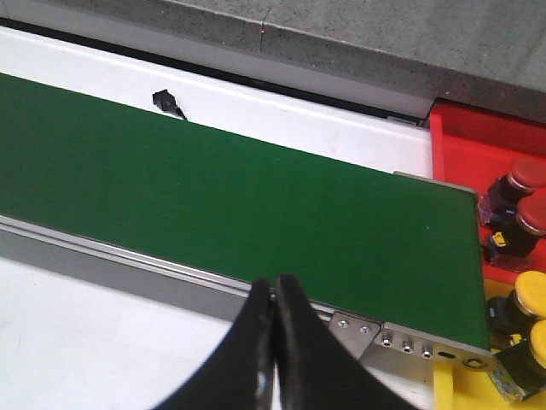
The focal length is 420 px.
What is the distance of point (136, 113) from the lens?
0.396 metres

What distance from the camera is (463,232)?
35.1 centimetres

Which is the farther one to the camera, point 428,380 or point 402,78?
point 402,78

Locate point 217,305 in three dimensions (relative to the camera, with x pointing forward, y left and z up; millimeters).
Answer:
(329, 42, -86)

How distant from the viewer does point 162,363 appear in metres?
0.323

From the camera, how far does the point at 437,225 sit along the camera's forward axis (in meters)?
0.352

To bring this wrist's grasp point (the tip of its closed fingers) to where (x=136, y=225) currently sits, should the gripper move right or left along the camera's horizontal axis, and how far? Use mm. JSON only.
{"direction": "left", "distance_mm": 104}

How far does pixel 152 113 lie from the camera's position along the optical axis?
39.8 cm

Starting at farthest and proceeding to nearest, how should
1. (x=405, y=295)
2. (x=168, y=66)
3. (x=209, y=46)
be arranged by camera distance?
(x=168, y=66) → (x=209, y=46) → (x=405, y=295)

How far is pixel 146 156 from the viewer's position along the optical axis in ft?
1.191

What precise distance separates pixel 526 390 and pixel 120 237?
1.050 feet

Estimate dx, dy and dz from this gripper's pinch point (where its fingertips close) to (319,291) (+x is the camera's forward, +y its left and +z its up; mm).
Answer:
(184, -32, -37)

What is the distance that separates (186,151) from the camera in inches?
14.64

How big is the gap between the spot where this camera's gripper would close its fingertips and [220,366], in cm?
4.6

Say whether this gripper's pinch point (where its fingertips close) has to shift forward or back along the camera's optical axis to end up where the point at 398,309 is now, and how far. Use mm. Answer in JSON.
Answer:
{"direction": "forward", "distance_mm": 182}

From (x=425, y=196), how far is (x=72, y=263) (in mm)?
299

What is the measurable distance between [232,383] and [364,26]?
511 mm

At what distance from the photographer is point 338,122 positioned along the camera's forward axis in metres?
0.535

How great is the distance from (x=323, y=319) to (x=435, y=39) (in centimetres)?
37.7

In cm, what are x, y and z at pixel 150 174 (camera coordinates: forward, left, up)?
(35.0, 10.0, 1.7)

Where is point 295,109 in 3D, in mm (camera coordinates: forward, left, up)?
(542, -32, 110)

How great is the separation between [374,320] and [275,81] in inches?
14.14

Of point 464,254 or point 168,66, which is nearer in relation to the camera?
point 464,254

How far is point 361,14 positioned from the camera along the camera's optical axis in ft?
1.729

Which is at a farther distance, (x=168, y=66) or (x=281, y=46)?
(x=168, y=66)

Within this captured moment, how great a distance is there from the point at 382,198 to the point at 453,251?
0.070 meters

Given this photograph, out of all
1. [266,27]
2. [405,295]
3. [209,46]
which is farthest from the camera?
[209,46]
